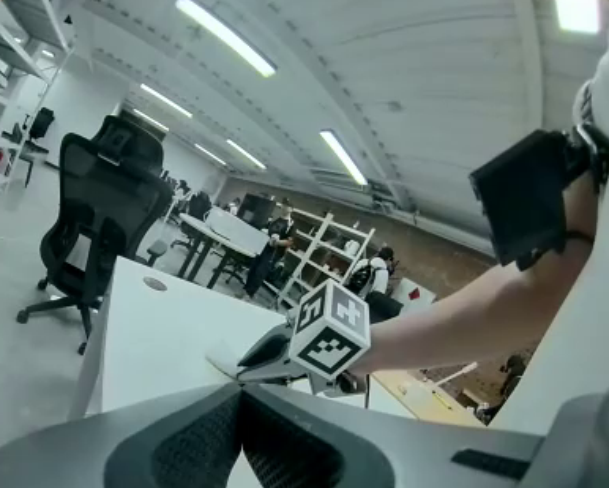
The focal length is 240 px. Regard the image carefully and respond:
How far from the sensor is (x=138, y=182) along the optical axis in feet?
2.373

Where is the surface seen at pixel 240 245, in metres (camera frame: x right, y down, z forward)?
(-0.690, 0.010, 2.545)

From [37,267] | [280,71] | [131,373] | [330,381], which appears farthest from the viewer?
[280,71]

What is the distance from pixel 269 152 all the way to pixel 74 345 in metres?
5.347

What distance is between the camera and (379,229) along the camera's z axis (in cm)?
462.6

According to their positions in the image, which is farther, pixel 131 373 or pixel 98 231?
pixel 98 231

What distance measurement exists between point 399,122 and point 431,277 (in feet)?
7.722

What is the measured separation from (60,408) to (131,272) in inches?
33.14

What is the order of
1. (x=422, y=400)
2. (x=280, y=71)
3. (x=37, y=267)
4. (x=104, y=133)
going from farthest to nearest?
(x=280, y=71)
(x=37, y=267)
(x=422, y=400)
(x=104, y=133)

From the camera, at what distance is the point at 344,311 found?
26.2cm

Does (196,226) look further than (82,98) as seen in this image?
No

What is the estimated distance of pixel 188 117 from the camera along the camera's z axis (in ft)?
15.273

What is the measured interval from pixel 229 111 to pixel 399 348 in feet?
16.742

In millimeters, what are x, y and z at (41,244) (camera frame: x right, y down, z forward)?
(-1181, -38, 674)

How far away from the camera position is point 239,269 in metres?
3.934

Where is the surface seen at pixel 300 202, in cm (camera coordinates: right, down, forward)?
(-8.1, -101.5, 598.2)

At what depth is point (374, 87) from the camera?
94.08 inches

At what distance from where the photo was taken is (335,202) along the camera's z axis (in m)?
5.430

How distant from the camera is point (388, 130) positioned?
2.946 m

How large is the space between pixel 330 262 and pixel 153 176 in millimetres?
3961

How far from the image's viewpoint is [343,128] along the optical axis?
3413mm

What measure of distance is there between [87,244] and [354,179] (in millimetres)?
4513

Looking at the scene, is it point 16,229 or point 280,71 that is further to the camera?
point 280,71
